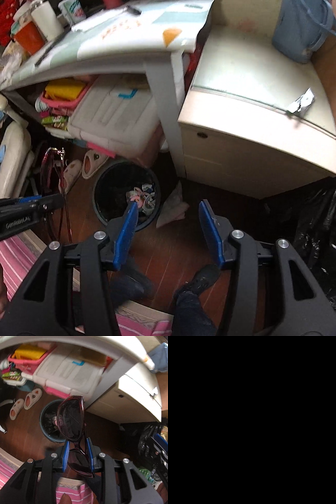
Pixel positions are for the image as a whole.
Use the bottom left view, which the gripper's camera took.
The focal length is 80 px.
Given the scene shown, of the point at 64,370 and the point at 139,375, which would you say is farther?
the point at 139,375

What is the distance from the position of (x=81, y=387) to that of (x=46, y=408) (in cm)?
30.0

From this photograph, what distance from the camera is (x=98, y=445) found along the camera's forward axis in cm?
82.8

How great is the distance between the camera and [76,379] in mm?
277

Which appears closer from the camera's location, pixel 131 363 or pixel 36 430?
pixel 131 363

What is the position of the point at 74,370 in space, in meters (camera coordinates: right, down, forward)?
(-0.035, -0.203, 0.279)

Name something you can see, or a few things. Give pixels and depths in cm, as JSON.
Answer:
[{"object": "round trash bin", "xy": [43, 416], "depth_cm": 47.3}, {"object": "red sunglasses", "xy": [71, 418], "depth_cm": 9.9}]

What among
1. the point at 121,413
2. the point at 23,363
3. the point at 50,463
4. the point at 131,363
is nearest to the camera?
the point at 50,463

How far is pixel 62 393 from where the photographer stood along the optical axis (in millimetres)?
301

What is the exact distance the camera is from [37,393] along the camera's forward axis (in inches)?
26.69

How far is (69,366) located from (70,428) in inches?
11.56

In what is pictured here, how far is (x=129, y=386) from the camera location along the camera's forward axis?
0.267 metres

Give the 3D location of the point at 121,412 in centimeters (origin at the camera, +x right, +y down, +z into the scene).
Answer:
(25.1, -4.9, 49.1)

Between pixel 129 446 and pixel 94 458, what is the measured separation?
27.53 inches

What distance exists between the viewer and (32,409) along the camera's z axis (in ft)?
2.280

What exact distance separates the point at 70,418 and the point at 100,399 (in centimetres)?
36.6

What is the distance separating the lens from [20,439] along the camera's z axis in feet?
2.074

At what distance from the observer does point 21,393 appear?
2.203 feet
